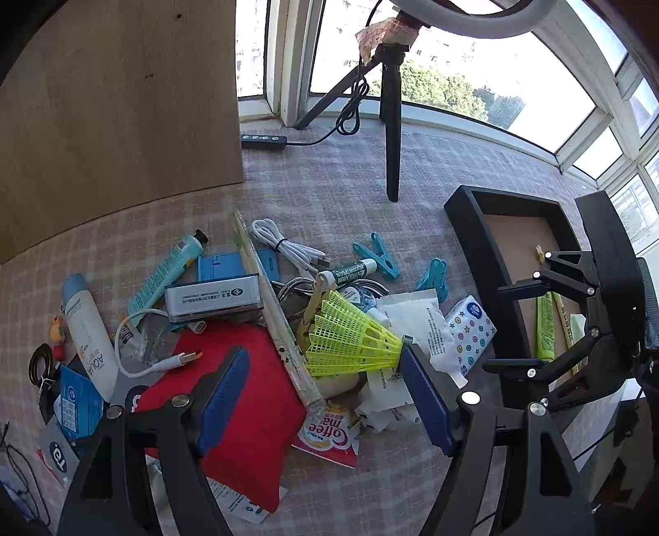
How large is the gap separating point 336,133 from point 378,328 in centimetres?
30.1

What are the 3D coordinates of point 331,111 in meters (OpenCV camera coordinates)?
(0.009, -0.266, 0.337)

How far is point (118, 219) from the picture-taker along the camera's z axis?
231mm

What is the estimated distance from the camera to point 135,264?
8.54 inches

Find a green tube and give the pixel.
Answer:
(544, 325)

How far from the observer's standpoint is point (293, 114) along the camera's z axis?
306 millimetres

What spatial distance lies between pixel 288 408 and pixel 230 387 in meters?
0.069

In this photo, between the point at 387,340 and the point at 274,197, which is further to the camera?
the point at 274,197

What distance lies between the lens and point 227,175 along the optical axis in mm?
258

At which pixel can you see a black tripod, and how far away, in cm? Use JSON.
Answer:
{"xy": [391, 123], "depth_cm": 23.3}

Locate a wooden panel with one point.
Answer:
[116,123]

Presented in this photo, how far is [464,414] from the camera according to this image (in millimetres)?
65

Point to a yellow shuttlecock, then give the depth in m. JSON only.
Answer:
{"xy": [354, 342], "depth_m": 0.152}

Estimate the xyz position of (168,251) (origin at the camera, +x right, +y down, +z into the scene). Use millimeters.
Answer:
(-165, -30, 229)

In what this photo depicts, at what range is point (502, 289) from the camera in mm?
201

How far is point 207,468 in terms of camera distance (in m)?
0.101

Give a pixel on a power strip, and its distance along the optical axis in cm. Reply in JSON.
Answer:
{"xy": [264, 140], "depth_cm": 28.4}

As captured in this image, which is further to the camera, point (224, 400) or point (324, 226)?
point (324, 226)

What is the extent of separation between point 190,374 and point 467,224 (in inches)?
12.50

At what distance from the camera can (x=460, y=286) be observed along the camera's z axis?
0.877 feet

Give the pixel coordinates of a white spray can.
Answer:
(88,335)

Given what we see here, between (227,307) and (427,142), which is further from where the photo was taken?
(427,142)

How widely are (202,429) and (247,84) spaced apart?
42.0 cm
